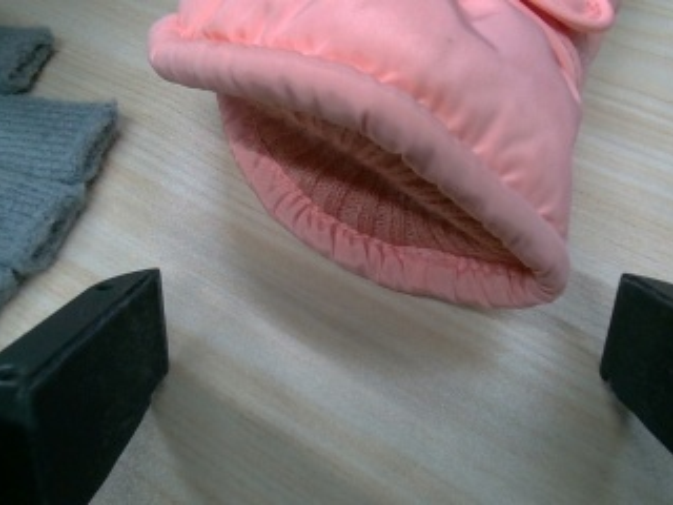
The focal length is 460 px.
the pink padded glove at (398, 135) depth (from camera) (m) ... 0.063
distance camera to the point at (358, 125) (m) ... 0.063
distance camera to the point at (434, 240) (m) ... 0.098
z offset the point at (76, 177) from the point at (270, 472) (m) ... 0.032
depth of the point at (57, 371) (m) ... 0.054
point-to-point distance the point at (57, 371)–the point at (348, 221) (m) ... 0.068
the point at (242, 257) distance from viewpoint (m) ... 0.111
the point at (348, 221) depth estimate (m) ... 0.108
